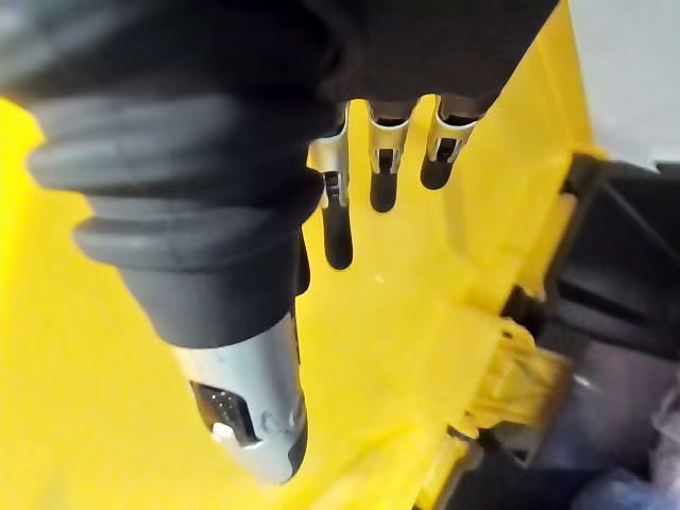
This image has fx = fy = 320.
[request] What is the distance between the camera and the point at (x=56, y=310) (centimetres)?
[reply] 15.5 cm.
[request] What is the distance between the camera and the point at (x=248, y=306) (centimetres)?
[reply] 6.4 cm.
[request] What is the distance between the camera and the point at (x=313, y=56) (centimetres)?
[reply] 5.1 cm.
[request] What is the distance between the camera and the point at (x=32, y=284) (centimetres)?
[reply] 14.8 cm.
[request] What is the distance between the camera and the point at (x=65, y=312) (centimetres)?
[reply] 15.6 cm.
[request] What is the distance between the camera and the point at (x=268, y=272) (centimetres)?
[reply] 6.3 cm.
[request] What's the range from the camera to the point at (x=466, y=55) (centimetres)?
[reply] 7.2 cm.
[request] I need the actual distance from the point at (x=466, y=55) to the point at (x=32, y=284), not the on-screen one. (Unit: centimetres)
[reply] 19.4 cm.
